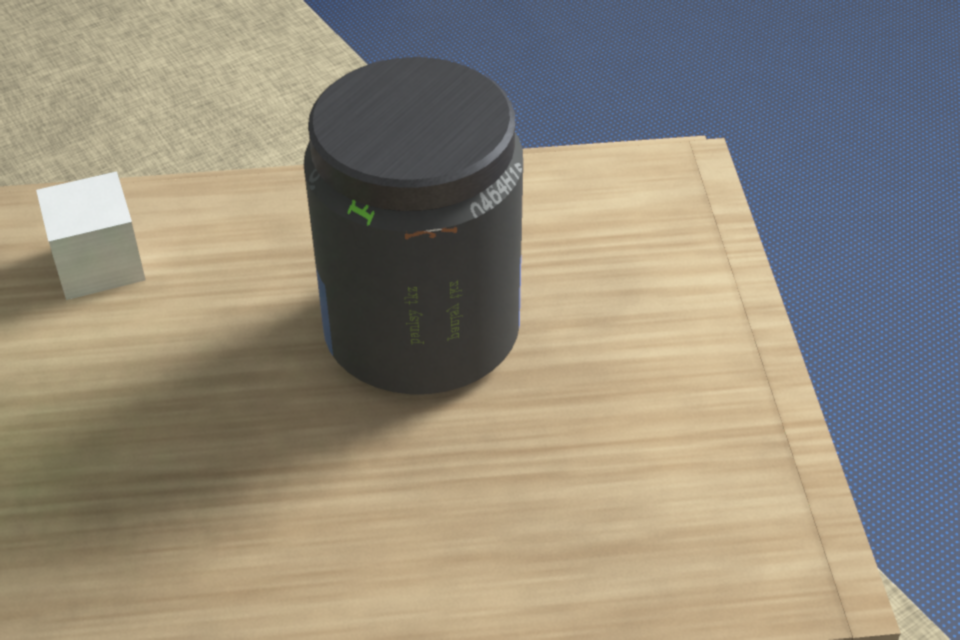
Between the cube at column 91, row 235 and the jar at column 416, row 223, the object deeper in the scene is the cube.
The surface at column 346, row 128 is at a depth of 52.5 cm.
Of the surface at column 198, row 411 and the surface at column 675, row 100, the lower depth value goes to the surface at column 198, row 411.
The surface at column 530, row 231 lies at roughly 65.6 cm from the camera.
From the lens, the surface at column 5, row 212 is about 66.7 cm away.
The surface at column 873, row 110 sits 253.9 cm from the camera.
